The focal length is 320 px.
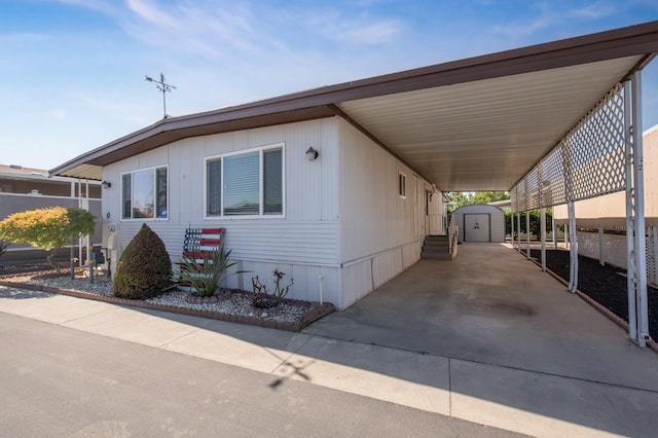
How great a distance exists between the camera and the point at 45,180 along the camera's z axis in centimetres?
1314

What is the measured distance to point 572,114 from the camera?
5.42 meters

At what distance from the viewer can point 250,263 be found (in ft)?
20.4

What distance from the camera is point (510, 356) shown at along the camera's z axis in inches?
137

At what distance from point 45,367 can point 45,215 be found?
5.78 m

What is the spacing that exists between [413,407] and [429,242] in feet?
35.3

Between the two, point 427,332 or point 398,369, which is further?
point 427,332

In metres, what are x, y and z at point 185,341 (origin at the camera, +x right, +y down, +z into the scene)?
(-1.76, 1.51, 3.96)

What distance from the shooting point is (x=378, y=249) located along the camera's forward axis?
727cm

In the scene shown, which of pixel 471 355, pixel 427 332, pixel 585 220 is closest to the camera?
pixel 471 355

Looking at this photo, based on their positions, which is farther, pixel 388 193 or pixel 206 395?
pixel 388 193

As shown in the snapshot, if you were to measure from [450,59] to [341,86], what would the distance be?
1465mm

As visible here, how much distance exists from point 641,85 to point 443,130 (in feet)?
9.62

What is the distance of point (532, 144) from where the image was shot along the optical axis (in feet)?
24.6

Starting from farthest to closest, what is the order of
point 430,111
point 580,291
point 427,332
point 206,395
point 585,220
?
point 585,220
point 580,291
point 430,111
point 427,332
point 206,395

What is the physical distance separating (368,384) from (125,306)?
15.2 ft

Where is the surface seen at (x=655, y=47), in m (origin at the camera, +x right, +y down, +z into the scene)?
(3.20, -1.68, 3.16)

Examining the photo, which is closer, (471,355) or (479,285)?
(471,355)

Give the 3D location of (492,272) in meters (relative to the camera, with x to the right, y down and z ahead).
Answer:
(4.50, 1.48, 8.85)

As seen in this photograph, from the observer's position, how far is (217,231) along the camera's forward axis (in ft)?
21.3

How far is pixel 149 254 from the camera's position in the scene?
5.93m

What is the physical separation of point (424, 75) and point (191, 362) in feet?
14.0

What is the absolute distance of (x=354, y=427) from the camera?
7.61 ft
